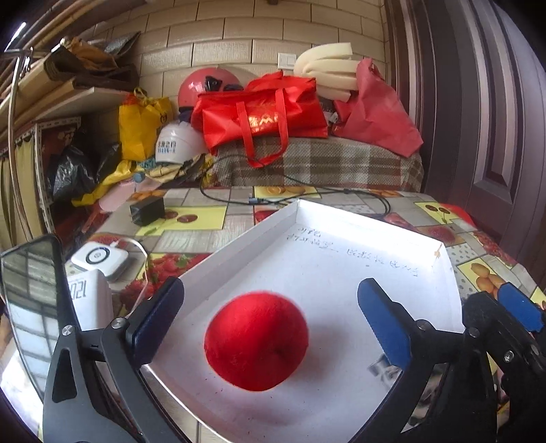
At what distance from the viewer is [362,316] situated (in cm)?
17.9

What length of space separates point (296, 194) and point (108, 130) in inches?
36.82

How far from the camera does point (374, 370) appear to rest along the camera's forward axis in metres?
0.125

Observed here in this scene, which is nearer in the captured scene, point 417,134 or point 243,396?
point 243,396

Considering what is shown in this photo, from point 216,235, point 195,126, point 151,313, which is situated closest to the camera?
point 151,313

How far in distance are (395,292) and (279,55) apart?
3.189ft

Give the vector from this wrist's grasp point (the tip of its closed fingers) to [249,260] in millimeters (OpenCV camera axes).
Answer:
(-24, 11, 122)

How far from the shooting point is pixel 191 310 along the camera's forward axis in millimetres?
178

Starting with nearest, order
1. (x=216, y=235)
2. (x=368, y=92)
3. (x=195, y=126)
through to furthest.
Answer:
1. (x=216, y=235)
2. (x=368, y=92)
3. (x=195, y=126)

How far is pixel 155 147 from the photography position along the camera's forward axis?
0.655m

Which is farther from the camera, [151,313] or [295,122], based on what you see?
[295,122]

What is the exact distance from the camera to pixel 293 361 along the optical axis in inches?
4.14

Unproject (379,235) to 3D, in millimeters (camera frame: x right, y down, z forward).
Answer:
(159, 18, 277)

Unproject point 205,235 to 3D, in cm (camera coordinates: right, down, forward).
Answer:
(-10.3, 1.9, 32.1)

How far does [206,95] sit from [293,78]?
27.9 centimetres

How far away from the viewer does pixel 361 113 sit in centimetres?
55.0

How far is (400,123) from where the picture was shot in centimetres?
52.6

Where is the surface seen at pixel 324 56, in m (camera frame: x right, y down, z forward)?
(0.180, -0.550, 0.517)

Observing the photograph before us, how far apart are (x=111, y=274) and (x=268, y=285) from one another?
7.68 inches

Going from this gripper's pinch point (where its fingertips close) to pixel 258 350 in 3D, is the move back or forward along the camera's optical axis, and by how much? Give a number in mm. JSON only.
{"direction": "back", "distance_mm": 35}

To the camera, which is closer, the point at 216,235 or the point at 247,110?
the point at 216,235

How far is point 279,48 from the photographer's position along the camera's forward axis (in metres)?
0.698

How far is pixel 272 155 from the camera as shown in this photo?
0.563 meters

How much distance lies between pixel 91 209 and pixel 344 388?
97.5 cm

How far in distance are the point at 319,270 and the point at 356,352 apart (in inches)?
4.50

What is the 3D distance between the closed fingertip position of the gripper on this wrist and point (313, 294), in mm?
99

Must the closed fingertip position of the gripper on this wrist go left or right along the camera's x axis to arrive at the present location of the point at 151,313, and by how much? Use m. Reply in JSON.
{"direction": "left", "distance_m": 0.050}
